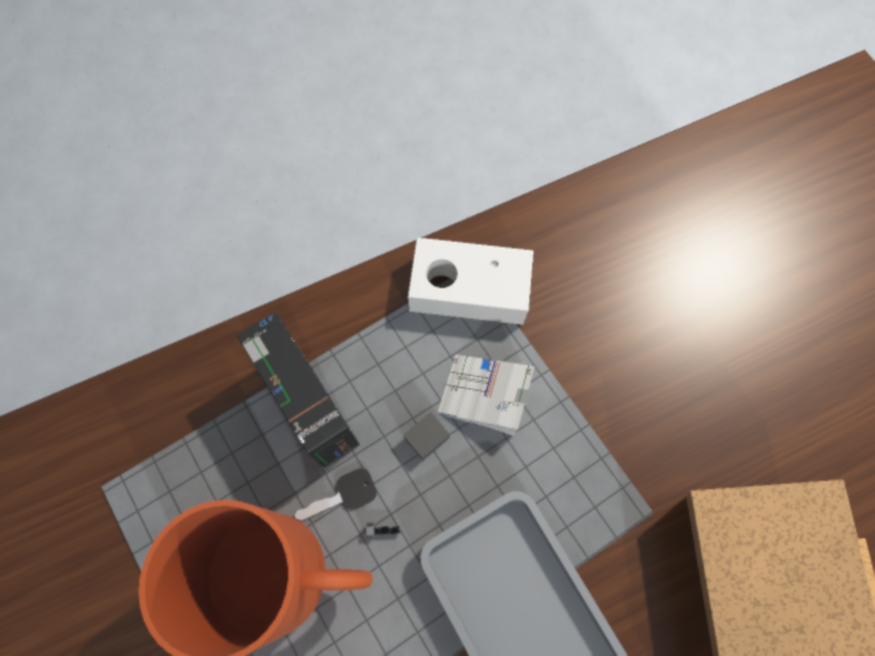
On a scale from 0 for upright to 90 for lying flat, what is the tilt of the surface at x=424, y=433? 90°
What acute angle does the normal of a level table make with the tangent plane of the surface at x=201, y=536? 0°
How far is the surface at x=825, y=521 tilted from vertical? 73°
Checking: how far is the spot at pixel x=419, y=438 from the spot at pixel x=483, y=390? 2 inches
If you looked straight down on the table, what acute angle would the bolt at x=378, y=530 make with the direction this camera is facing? 87°
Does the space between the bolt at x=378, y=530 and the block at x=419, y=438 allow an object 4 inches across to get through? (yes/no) no
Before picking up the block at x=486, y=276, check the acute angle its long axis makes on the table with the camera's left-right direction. 7°
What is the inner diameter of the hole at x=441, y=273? 1 inch
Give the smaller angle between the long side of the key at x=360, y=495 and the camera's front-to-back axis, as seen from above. 65°
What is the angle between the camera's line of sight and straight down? 19°
